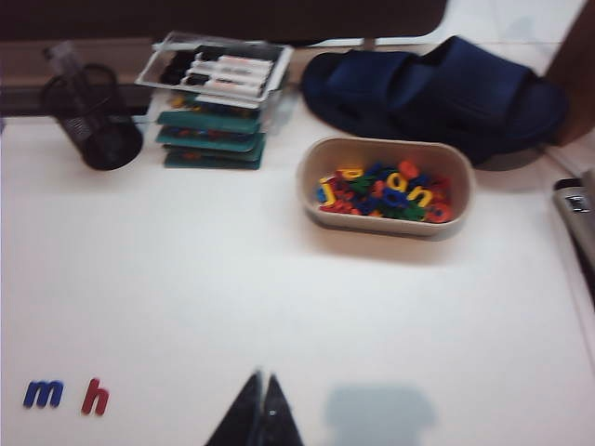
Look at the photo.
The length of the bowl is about 187 millimeters.
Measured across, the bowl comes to 112 millimeters.
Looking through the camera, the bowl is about 437 millimeters away.
